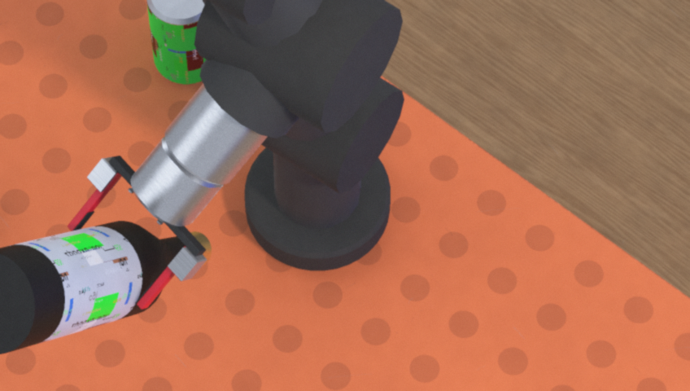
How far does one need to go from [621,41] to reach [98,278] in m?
1.72

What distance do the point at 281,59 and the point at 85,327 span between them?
267mm

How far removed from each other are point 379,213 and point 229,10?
0.62m

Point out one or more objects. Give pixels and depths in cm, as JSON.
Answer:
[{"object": "bottle", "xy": [79, 280], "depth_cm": 180.7}]

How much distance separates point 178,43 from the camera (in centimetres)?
231.5

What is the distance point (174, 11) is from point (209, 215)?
0.651 ft

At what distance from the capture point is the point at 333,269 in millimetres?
2296

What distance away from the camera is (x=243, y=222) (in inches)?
91.44

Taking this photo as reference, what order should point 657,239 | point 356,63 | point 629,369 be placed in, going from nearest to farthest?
point 356,63 → point 629,369 → point 657,239

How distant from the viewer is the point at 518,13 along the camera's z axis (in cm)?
344.5

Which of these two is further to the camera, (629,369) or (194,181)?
(629,369)

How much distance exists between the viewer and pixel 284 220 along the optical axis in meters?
2.29

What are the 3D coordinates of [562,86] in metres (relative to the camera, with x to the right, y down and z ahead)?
(0.304, -0.152, 3.392)

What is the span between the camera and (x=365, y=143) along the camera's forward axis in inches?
83.96

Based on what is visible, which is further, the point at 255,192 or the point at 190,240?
the point at 255,192

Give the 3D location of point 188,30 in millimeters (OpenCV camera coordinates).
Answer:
(-148, -156, 2295)

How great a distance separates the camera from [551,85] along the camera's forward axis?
339.2 centimetres

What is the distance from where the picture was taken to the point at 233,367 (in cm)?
225.4
